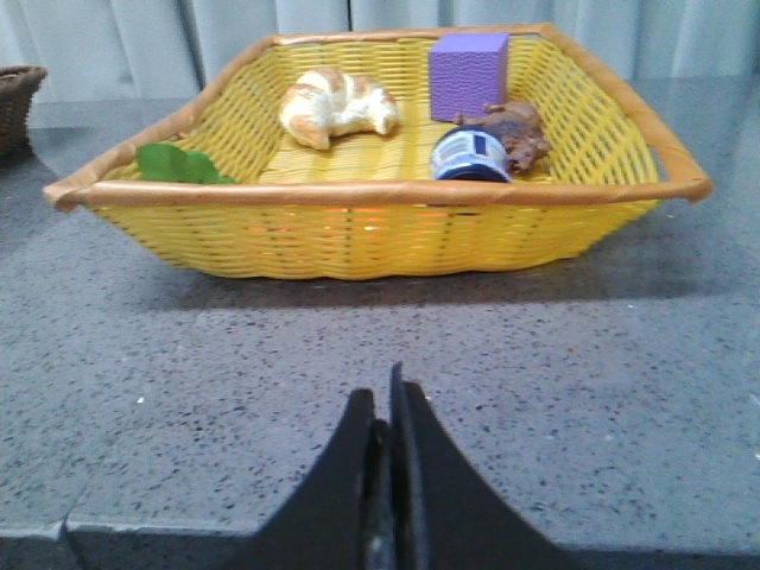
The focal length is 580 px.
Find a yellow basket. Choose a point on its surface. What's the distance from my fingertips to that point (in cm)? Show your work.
Where the fingertips would meet: pixel (391, 431), depth ≈ 11.7 cm
Yellow basket: pixel (358, 210), depth ≈ 25.4 cm
Ahead = object depth − fingertip depth = 25.4 − 11.7 = 13.7 cm
Right of the fingertips ≈ -1.1 cm
Down from the fingertips ≈ -5.8 cm
Total distance = √(ahead² + right² + down²) = √(13.7² + (-1.1)² + (-5.8)²) = 14.9 cm
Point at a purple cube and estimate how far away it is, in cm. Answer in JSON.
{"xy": [468, 62], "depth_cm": 48.7}
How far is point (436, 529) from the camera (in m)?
0.068
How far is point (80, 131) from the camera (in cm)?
63.2
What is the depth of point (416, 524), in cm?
6.9
